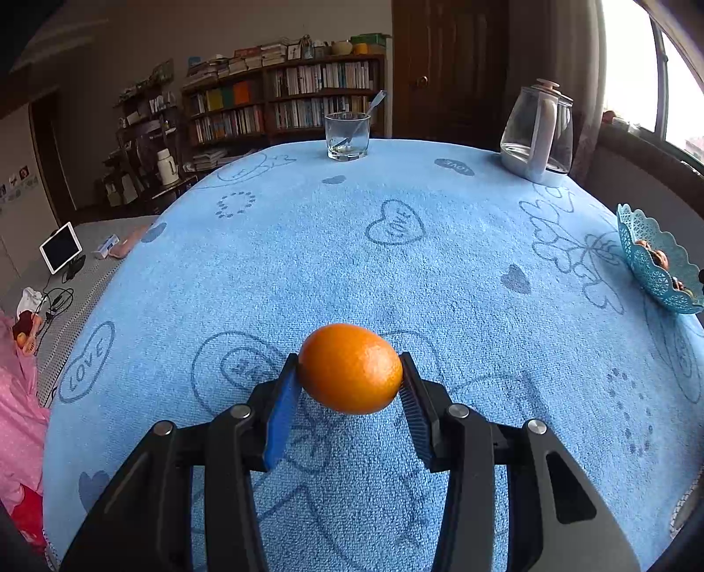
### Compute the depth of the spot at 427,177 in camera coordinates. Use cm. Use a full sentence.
From the lens, the spot at 427,177 is about 34.5 cm away.

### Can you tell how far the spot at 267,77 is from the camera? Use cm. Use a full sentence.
From the look of it, the spot at 267,77 is 139.2 cm from the camera.

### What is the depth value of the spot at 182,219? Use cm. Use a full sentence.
The estimated depth of the spot at 182,219 from the camera is 26.5 cm.

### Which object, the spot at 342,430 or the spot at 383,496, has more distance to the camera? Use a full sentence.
Of the spot at 342,430 and the spot at 383,496, the more distant from the viewpoint is the spot at 342,430.

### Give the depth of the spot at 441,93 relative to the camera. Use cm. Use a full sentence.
The distance between the lens and the spot at 441,93 is 144.8 cm.

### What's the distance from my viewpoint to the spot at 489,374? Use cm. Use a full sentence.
Along the camera's viewing axis, the spot at 489,374 is 14.0 cm out.

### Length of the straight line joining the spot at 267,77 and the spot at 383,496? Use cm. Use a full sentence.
Between the spot at 267,77 and the spot at 383,496, the distance is 212.6 cm.

